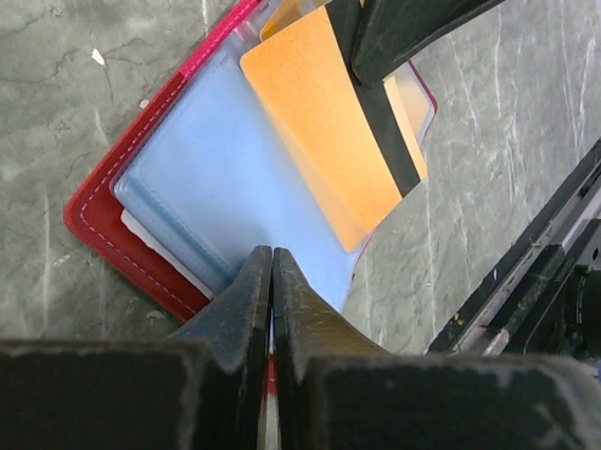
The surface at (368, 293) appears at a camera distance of 20.5 centimetres.
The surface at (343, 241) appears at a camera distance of 18.4 centimetres.
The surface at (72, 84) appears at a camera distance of 12.2 centimetres.
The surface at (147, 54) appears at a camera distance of 13.7 centimetres.
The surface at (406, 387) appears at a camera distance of 3.3 centimetres.
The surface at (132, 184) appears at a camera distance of 12.0 centimetres.
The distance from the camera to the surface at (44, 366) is 3.1 centimetres.
